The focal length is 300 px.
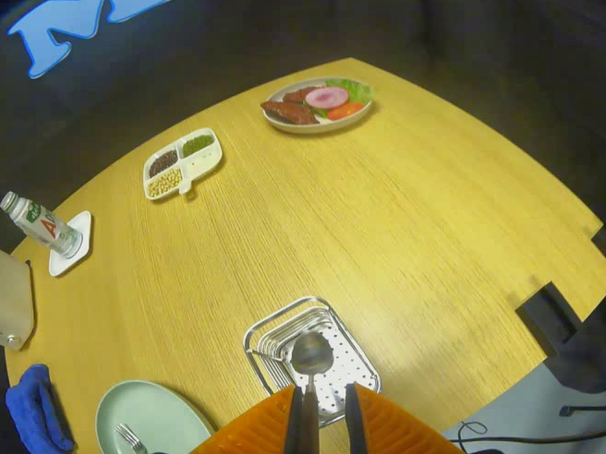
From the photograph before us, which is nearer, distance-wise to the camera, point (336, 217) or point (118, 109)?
point (336, 217)

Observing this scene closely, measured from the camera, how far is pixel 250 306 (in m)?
0.32

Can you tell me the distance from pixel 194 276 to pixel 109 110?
1.562ft

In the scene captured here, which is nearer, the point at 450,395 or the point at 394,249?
the point at 450,395

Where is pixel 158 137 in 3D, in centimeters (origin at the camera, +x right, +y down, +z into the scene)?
(-32.7, -24.2, 59.0)

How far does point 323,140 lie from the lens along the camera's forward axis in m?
0.45

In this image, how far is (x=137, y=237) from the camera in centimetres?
41.8

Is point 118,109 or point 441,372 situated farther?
point 118,109

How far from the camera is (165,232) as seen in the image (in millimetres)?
409

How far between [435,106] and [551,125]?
0.714 ft

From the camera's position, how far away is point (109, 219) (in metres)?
0.47

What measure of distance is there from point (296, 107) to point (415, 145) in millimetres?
219

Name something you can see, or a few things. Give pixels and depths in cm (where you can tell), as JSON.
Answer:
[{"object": "pale green plate", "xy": [164, 413], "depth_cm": 24.6}, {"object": "fork", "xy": [130, 439], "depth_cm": 22.6}, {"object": "spoon", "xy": [312, 355]}, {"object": "food plate", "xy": [318, 103], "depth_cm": 48.4}, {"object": "wire cutlery holder", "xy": [280, 326]}, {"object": "bottle", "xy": [42, 224]}]

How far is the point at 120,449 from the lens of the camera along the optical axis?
0.21m

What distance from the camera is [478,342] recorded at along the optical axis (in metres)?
0.24

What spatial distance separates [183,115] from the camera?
0.60 metres

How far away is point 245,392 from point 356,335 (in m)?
0.14

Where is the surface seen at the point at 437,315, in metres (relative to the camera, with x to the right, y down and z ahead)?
(0.135, 0.099, 0.265)
